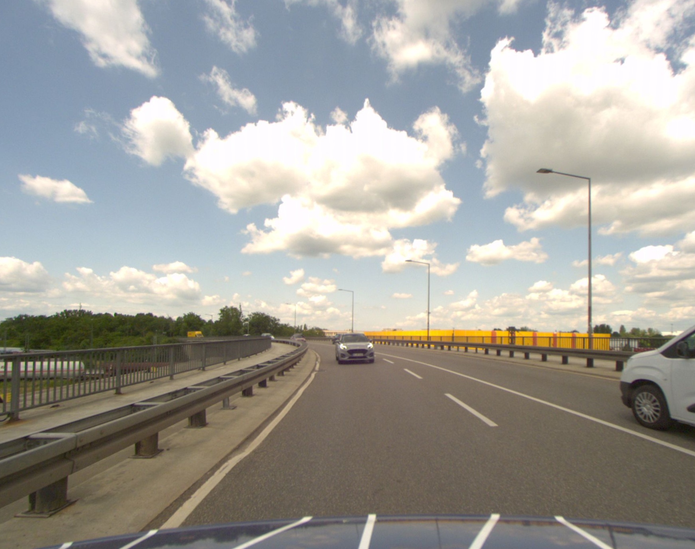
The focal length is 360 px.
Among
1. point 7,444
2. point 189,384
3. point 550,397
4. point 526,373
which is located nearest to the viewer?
point 7,444

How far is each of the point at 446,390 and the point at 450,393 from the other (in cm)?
56

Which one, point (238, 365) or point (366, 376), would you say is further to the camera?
point (238, 365)

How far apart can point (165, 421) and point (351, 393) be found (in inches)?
240

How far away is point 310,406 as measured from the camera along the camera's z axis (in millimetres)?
8012

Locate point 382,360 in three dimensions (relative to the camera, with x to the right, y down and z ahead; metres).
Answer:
(2.03, 4.81, 19.80)

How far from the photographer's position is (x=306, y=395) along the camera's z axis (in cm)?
947

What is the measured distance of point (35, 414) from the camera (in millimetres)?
5947

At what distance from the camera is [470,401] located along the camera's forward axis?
7.80 metres

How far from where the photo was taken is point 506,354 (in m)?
20.5

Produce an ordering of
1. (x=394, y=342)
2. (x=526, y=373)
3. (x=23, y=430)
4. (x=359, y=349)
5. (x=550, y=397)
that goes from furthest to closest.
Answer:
(x=394, y=342), (x=359, y=349), (x=526, y=373), (x=550, y=397), (x=23, y=430)

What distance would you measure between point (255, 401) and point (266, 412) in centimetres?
104

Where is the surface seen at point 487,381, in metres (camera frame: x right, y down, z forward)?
(4.33, 3.28, 10.58)

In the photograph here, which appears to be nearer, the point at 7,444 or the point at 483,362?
the point at 7,444

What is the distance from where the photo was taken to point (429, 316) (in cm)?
3670

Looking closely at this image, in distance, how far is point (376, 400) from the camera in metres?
8.41

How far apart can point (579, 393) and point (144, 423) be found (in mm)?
9113

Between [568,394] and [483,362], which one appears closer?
[568,394]

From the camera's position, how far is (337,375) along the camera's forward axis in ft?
45.5

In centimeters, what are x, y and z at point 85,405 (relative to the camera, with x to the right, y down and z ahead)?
(-526, 266, 742)

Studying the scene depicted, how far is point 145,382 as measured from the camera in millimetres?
8983

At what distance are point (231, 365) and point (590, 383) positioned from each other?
13.4 m

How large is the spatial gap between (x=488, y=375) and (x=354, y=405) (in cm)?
626
